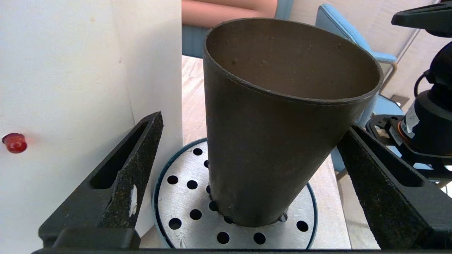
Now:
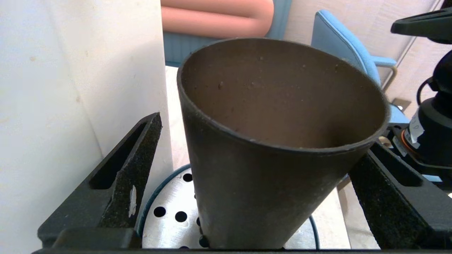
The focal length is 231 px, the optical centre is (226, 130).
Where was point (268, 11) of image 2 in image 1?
[272, 4]
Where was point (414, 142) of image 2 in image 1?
[409, 132]
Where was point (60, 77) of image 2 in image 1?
[108, 39]
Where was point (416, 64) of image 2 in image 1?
[416, 61]
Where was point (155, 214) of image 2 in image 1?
[169, 182]
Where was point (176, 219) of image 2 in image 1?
[188, 187]
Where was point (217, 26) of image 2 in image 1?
[220, 18]
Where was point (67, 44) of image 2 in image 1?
[115, 11]
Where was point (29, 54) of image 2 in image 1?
[89, 17]
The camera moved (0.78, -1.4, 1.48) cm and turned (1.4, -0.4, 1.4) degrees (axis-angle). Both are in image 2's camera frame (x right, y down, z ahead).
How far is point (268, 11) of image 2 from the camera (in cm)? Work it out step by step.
Same point in image 1: (272, 4)
Lens distortion: small
With the camera's turn undone = (272, 4) rotated by (-1.4, 0.4, -1.4) degrees = (270, 10)
Parallax in x = 270 - 268 = 2 px, too small to triangulate
Depth by eye ~ 92.8 cm
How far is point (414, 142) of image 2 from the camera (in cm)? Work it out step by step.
Same point in image 1: (409, 132)
Lens distortion: small
With the camera's turn undone = (409, 132) rotated by (-1.4, 0.4, -1.4) degrees = (412, 133)
Parallax in y = 133 - 142 = -9 px, too small to triangulate
Depth by eye ~ 34.8 cm
